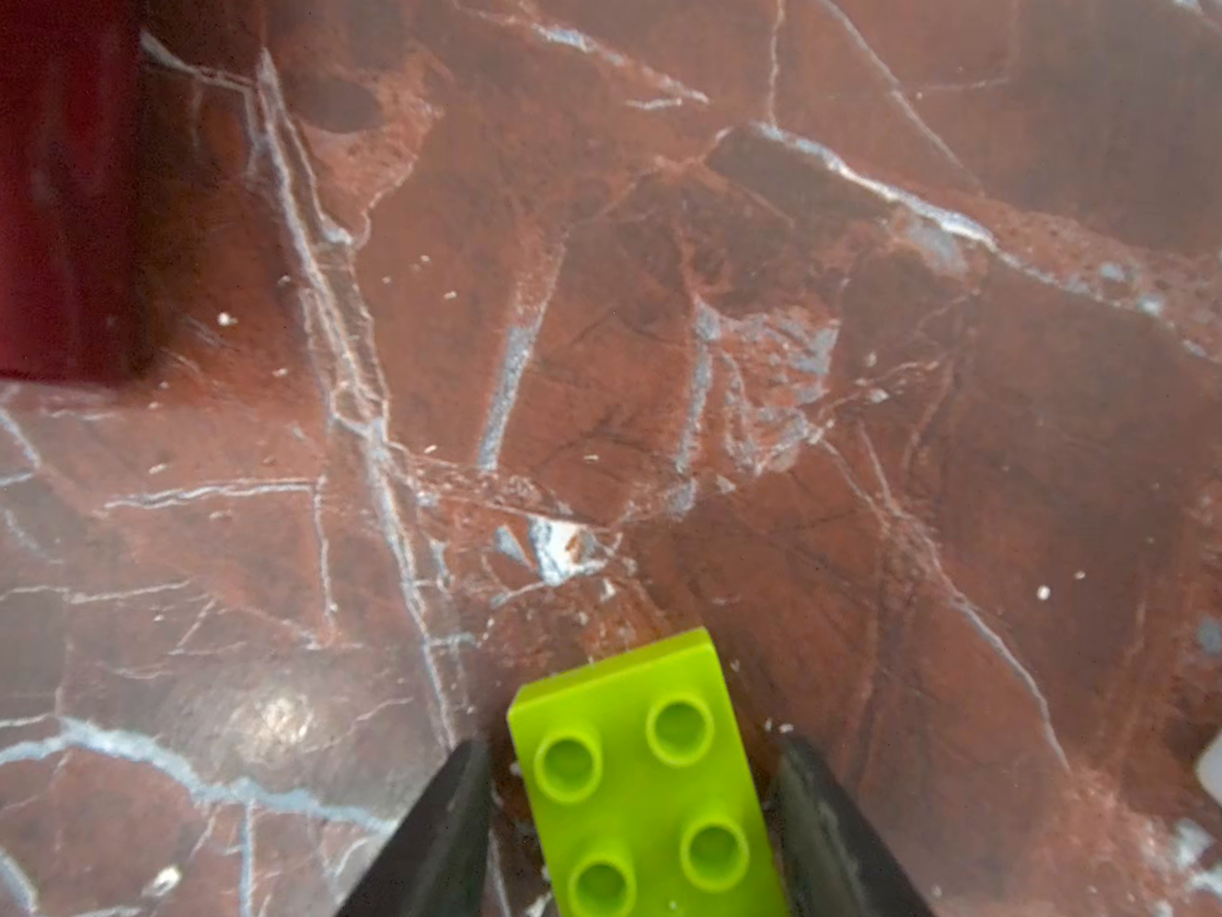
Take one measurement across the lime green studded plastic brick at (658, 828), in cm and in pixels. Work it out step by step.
Physical size ≈ 3.1 cm
Edge pixels: (545, 858), (757, 802)
Size in the image = √((757 − 545)² + (858 − 802)²) = 219 px
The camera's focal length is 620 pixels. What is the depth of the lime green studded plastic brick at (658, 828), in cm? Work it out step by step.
Depth = focal length × physical size / size in the image = 620 × 3.1 / 219 = 8.8 cm
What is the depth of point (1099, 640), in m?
0.099
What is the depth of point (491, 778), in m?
0.098
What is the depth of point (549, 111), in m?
0.104
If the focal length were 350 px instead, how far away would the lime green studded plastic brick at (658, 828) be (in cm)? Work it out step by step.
Depth = focal length × physical size / size in the image = 350 × 3.1 / 219 = 5.0 cm
